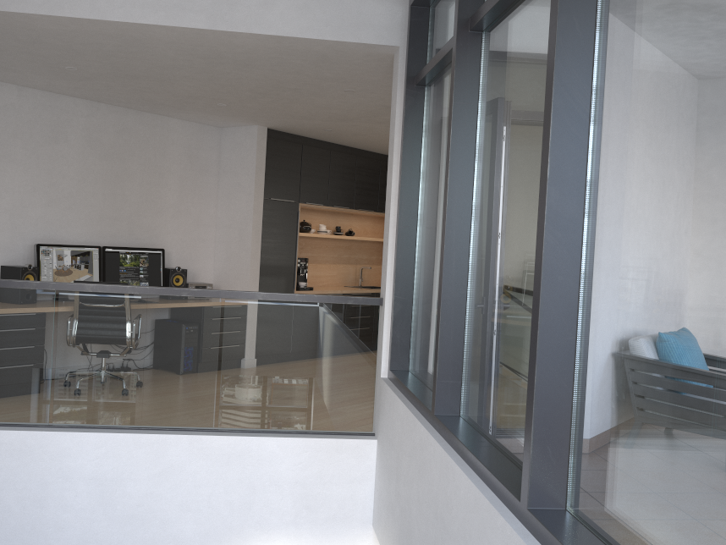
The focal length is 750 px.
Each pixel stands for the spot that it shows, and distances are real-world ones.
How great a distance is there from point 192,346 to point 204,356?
0.10m

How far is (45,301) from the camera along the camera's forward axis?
181 inches

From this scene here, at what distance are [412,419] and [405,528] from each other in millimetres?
556

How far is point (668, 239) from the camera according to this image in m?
1.81

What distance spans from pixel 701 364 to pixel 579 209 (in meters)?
0.74

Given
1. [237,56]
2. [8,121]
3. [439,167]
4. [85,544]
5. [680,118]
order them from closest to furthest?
1. [680,118]
2. [439,167]
3. [85,544]
4. [237,56]
5. [8,121]

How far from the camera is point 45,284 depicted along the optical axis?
457 cm

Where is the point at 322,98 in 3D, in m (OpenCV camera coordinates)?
(-0.35, -1.53, 6.55)

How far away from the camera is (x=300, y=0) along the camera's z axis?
15.2 ft

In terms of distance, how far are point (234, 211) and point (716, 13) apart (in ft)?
23.5

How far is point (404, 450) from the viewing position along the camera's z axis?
3.95m

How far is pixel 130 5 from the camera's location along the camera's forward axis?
4.49 meters

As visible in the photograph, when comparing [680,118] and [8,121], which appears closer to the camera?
[680,118]

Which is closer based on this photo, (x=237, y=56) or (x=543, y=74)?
(x=543, y=74)

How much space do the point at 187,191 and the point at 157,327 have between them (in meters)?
3.86

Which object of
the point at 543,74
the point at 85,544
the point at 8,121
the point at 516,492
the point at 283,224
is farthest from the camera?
the point at 283,224

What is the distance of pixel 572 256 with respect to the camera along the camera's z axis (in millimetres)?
2280

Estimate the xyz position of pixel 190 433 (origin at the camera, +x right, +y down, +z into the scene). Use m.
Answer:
(-1.07, 1.00, 4.68)

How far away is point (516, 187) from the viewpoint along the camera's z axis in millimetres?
2912

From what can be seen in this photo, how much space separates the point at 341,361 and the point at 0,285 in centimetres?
215

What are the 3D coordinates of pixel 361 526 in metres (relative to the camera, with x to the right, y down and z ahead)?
(-0.01, 1.62, 4.82)

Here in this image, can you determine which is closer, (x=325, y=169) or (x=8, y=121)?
(x=8, y=121)

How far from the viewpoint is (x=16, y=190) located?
6.74 m
